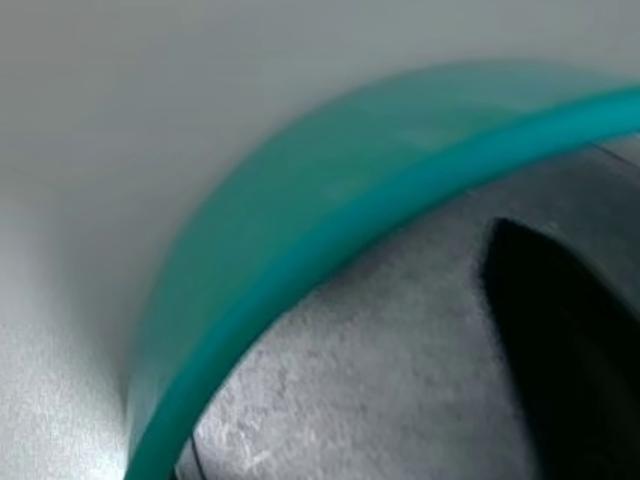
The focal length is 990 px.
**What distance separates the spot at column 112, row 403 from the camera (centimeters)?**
16.8 centimeters, roughly.

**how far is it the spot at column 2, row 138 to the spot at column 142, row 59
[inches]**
That's roughly 1.0 inches.

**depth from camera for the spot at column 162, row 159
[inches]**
Close to 6.3 inches.

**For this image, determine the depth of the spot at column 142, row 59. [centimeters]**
The depth is 15.7 centimeters.

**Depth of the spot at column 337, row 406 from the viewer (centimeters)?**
It's roughly 16.9 centimeters from the lens.

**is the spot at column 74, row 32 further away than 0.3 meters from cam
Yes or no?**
No

